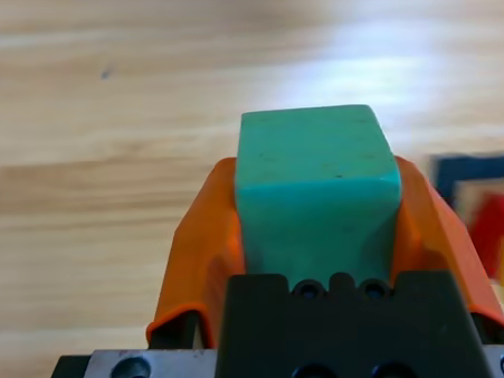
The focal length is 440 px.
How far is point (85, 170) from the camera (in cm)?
27.7
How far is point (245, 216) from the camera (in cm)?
10.8
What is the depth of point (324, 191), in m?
0.104
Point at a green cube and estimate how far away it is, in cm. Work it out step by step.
Location: (315, 182)
Opposite edges: (237, 202), (401, 191)
Apparent size = sqrt((401 - 237)**2 + (202 - 191)**2) = 164 px
Real size ~ 3.9 cm
Distance = focal length * real size / apparent size = 440 * 3.9 / 164 = 10.5 cm
